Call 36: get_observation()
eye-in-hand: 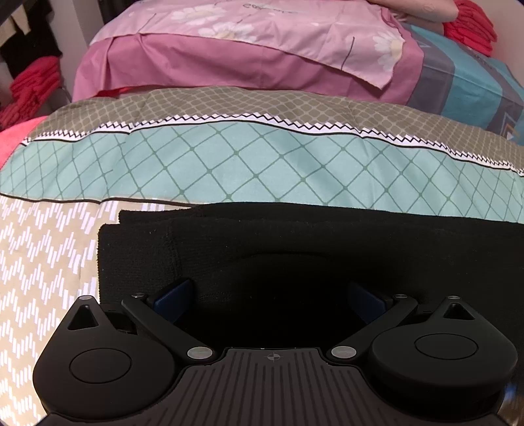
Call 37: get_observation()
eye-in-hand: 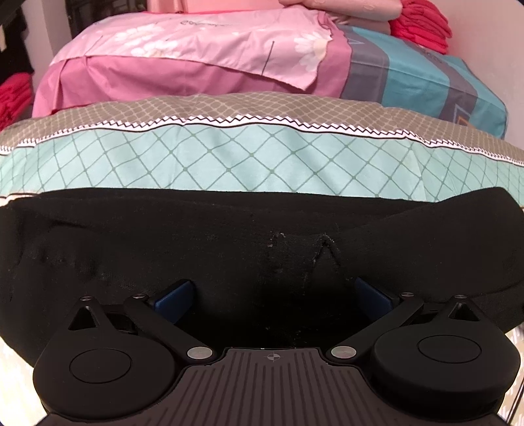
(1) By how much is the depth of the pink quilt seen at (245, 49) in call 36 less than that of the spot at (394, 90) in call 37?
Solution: 0.091 m
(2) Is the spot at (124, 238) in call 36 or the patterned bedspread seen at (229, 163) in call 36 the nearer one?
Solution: the spot at (124, 238) in call 36
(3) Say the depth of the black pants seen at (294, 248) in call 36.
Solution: 0.139 m
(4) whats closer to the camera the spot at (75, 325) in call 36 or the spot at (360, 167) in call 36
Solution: the spot at (75, 325) in call 36
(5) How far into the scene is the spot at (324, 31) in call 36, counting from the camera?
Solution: 0.466 m
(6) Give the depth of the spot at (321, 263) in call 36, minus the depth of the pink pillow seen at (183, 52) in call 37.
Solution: -0.359 m
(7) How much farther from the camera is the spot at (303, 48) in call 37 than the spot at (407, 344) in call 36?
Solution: 0.458 m
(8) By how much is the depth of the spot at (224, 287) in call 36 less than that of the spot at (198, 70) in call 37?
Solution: 0.398 m
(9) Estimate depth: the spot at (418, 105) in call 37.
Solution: 0.612 m
